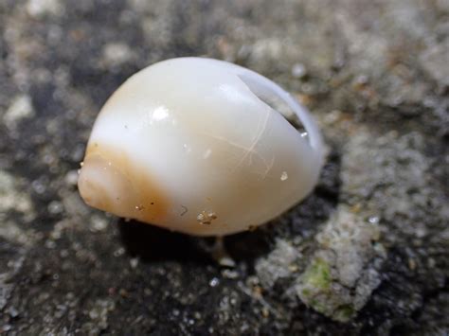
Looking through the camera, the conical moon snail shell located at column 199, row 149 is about 5.1 centimetres away.
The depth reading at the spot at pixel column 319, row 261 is 5.6 centimetres.
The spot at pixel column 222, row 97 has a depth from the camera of 5.2 centimetres.
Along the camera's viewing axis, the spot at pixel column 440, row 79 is 6.0 centimetres out.
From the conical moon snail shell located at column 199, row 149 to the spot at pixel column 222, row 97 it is 0.3 centimetres.
